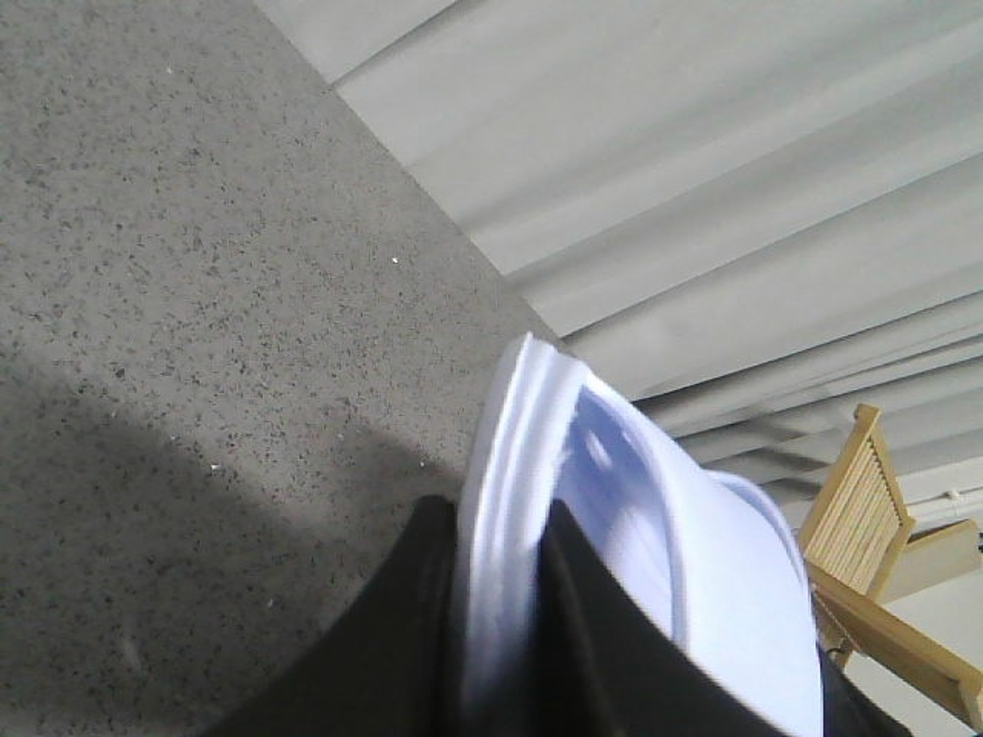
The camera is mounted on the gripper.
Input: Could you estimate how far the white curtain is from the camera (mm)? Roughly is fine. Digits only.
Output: 682
